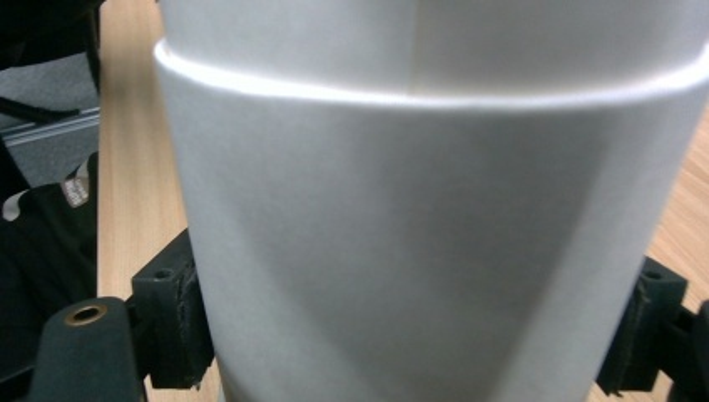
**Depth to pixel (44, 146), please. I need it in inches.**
45 in

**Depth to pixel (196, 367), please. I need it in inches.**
3 in

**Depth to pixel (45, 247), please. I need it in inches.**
11 in

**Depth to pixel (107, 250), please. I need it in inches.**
9 in

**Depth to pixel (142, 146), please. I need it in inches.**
11 in

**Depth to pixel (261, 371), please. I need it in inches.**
2 in

